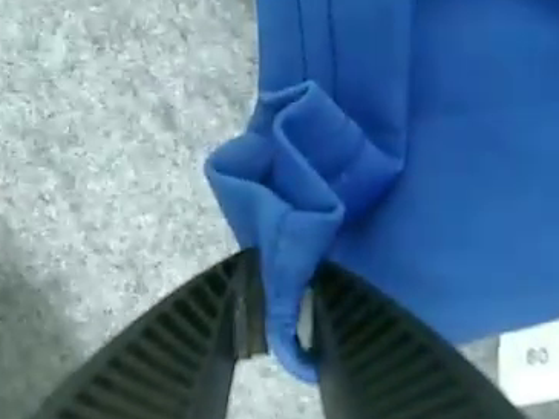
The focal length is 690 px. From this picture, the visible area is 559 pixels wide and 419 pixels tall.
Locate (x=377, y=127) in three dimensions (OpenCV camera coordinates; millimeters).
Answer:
(23, -19, 157)

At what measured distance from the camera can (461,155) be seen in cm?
16.1

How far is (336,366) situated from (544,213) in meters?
0.080

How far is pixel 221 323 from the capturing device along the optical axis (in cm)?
11.0

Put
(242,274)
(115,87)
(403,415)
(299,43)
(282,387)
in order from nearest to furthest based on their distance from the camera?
1. (403,415)
2. (242,274)
3. (299,43)
4. (115,87)
5. (282,387)

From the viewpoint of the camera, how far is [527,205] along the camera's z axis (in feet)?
0.523

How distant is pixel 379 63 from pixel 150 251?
84mm

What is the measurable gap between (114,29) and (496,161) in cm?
9.8

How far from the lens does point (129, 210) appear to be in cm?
18.9

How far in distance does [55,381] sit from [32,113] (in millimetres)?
83

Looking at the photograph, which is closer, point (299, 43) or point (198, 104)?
point (299, 43)

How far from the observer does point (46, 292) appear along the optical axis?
0.658 ft

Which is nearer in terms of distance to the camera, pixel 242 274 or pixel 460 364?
pixel 460 364

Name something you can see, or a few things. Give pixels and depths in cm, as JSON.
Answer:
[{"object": "small white label", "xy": [535, 358], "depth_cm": 20.1}, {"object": "blue shirt", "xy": [550, 14], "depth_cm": 15.2}]

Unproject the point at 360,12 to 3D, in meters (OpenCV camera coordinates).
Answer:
(0.018, -0.043, 0.147)

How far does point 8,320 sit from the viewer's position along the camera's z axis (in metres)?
0.205

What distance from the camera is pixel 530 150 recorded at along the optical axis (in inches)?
6.28

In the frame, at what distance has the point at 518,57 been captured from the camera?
0.511 feet
